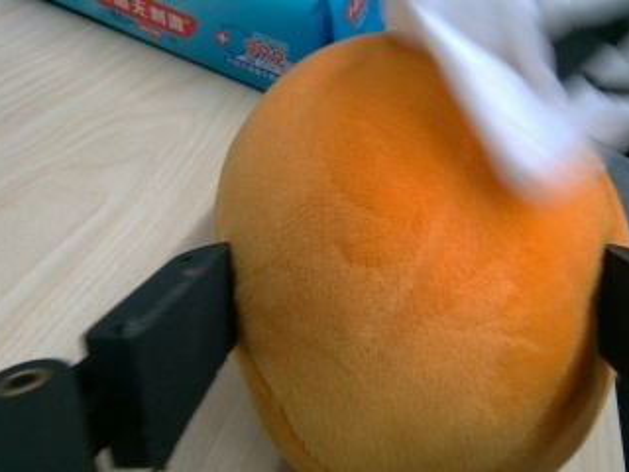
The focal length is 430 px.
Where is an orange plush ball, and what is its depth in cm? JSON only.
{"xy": [409, 266], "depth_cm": 7.9}
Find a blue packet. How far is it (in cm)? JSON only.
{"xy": [254, 30], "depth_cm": 21.1}
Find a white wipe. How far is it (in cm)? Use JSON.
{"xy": [508, 89], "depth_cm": 8.0}
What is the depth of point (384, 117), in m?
0.09
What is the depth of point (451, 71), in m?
0.08
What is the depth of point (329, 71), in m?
0.09
